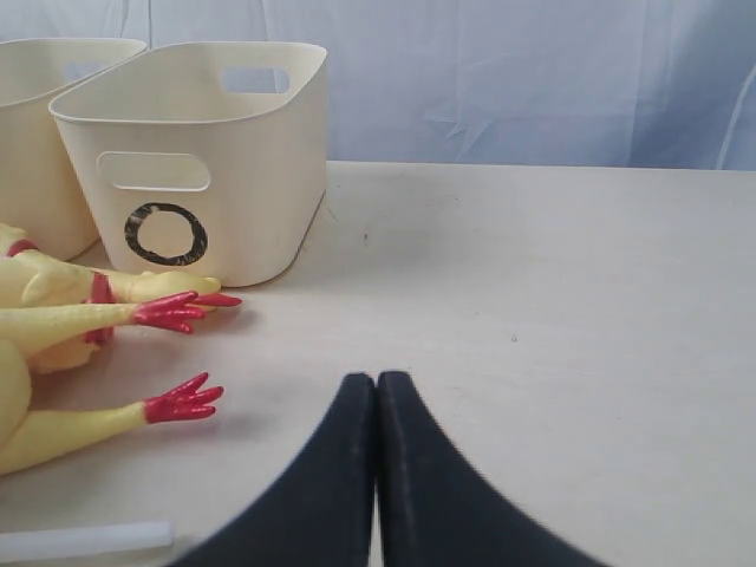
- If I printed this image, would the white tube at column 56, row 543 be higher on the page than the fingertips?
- Nope
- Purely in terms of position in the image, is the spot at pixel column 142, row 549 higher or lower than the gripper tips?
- Lower
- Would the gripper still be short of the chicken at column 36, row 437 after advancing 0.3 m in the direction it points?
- Nope
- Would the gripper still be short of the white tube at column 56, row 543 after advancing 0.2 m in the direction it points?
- Nope
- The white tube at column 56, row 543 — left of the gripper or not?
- Yep
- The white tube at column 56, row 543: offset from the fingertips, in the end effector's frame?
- Left: 0.150 m, then down: 0.152 m, then forward: 0.114 m
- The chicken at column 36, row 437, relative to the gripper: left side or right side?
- Left
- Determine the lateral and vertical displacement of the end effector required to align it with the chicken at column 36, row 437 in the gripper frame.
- Left: 0.192 m, then down: 0.142 m
